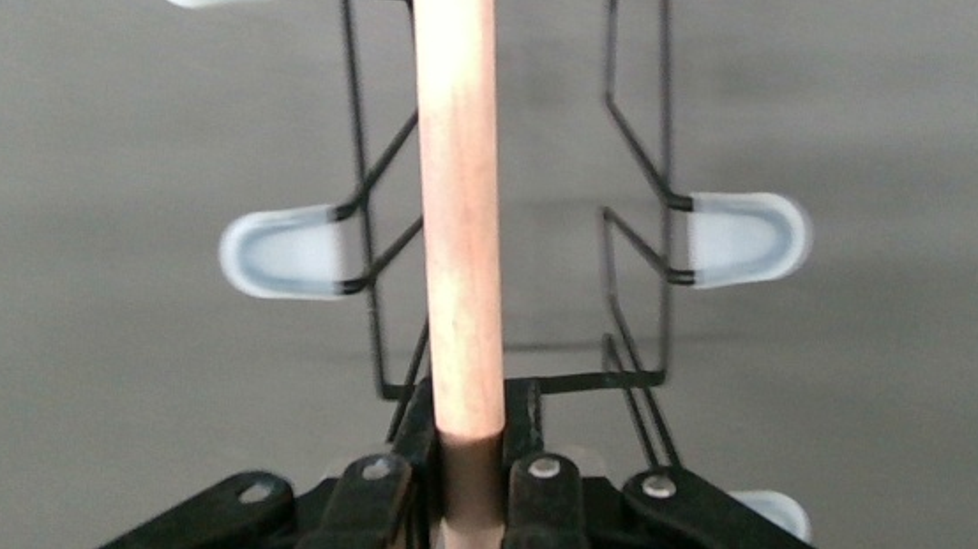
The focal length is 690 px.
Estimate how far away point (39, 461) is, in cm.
46.5
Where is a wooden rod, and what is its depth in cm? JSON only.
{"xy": [451, 113], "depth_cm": 11.7}
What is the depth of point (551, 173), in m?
0.395
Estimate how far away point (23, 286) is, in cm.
43.6
